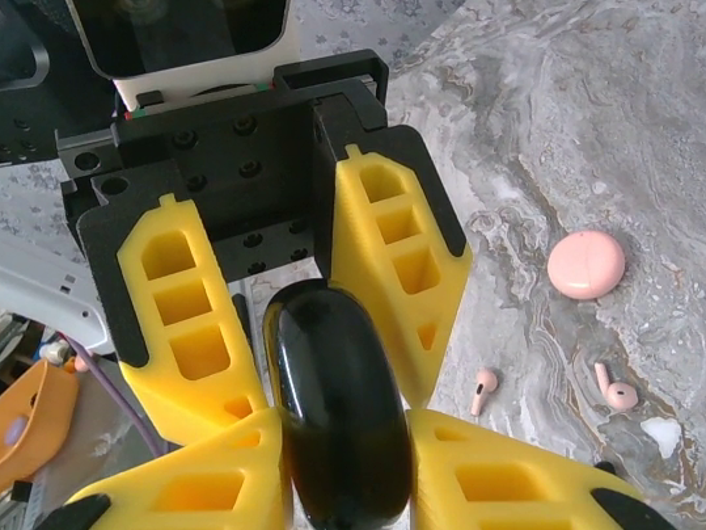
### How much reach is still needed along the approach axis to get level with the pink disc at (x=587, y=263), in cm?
23.1 centimeters.

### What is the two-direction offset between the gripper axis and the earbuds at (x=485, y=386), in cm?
9.8 centimeters to the right, then 17.1 centimeters down.

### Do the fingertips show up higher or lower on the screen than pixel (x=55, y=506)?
Higher.

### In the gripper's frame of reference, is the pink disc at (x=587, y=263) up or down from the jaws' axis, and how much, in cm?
8.6 centimeters down.

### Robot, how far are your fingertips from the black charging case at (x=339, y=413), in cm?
1.8 centimeters.

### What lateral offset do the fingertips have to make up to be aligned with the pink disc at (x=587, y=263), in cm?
16.2 centimeters to the right.

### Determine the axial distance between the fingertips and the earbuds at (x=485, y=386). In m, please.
0.209 meters.

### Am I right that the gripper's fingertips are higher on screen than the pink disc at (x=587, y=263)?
No.

